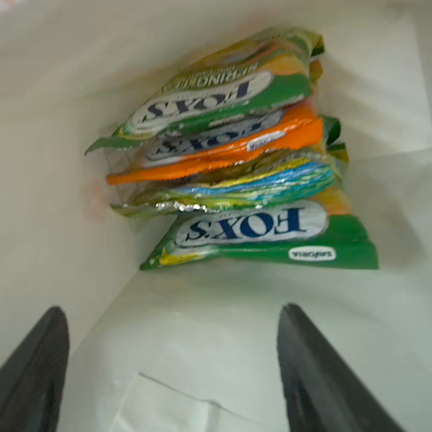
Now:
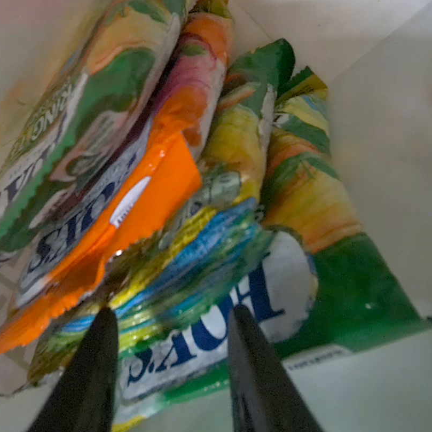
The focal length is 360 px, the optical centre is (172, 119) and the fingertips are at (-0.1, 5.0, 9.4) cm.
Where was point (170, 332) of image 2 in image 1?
[228, 221]
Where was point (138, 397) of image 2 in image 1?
[193, 246]
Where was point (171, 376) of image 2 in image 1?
[221, 241]
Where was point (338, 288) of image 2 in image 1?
[339, 230]
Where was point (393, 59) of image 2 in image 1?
[396, 166]
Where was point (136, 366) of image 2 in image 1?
[194, 234]
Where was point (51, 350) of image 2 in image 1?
[160, 198]
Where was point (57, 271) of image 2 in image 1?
[195, 157]
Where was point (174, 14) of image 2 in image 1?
[305, 69]
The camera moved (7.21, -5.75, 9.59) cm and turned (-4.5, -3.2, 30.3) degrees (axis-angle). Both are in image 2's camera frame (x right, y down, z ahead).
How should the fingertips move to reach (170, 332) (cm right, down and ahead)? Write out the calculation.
Same point in image 1: (228, 221)
Lens distortion: small
With the camera's turn undone = (228, 221) rotated by (4.5, 3.2, -30.3) degrees = (284, 147)
Parallax in y = 147 − 332 = -185 px
Pixels from centre = 147 − 119 = 28 px
Depth = (focal length × move down − pixels from centre × move ahead) ÷ parallax = (360 × (-5.75) − 28 × 9.59) ÷ (-185) = (-2070 − 268.52) ÷ (-185) = -2338.52 ÷ (-185) = 12.6 cm
Right of the camera ≈ -0.1 cm
Down from the camera ≈ 7.0 cm
From the fingertips = (right, down, depth) − fingertips = (-0.1, 7.0, 12.6) − (-0.1, 5.0, 9.4) = (0.0, 2.0, 3.2) cm
Would closing now pinch that exact spot? no
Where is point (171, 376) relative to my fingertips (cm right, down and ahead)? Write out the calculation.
Same point in image 1: (221, 241)
Lens distortion: small
With the camera's turn undone = (221, 241) rotated by (4.5, 3.2, -30.3) degrees = (287, 167)
Parallax in y = 167 − 376 = -209 px
Pixels from centre = 167 − 119 = 48 px
Depth = (focal length × move down − pixels from centre × move ahead) ÷ parallax = (360 × (-5.75) − 48 × 9.59) ÷ (-209) = (-2070 − 460.32) ÷ (-209) = -2530.32 ÷ (-209) = 12.1 cm
Right of the camera ≈ 0.0 cm
Down from the camera ≈ 8.1 cm
From the fingertips = (right, down, depth) − fingertips = (0.0, 8.1, 12.1) − (-0.1, 5.0, 9.4) = (0.1, 3.1, 2.7) cm
Would closing now pinch that exact spot? no
